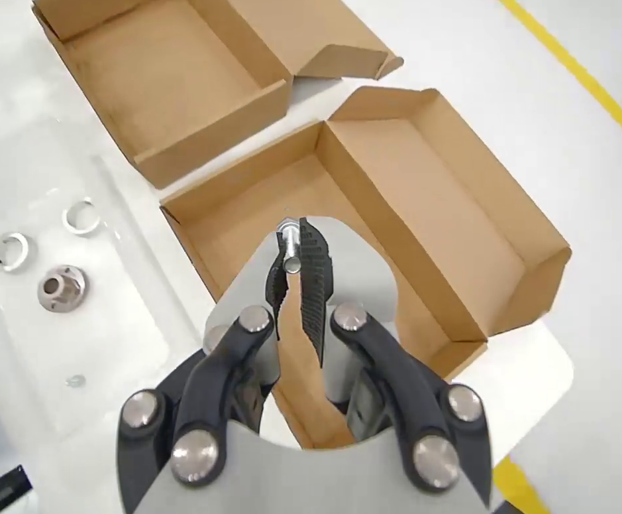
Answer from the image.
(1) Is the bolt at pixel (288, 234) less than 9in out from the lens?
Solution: yes
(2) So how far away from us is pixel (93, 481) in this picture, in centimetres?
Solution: Depth: 34.2cm.
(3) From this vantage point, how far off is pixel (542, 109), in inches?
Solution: 54.9in from the camera.
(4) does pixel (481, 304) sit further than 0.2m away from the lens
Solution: yes
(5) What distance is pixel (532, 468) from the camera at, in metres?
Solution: It's about 1.055m away.
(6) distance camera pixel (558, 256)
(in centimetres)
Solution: Looks like 43.9cm.
